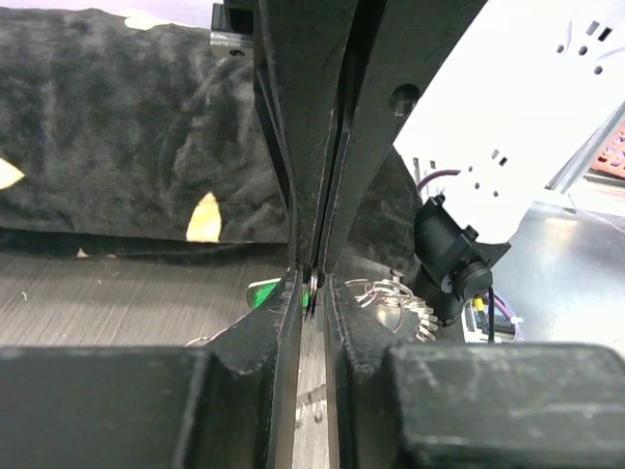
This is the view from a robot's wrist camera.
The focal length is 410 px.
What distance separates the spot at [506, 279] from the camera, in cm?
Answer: That's 53.2cm.
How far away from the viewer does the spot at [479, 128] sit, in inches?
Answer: Estimated at 25.6in.
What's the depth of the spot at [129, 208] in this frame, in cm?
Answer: Maybe 37.7cm.
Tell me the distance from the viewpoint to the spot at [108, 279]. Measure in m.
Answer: 0.456m, roughly.
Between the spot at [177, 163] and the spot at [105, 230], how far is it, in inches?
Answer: approx 3.8in
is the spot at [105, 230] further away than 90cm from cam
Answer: No
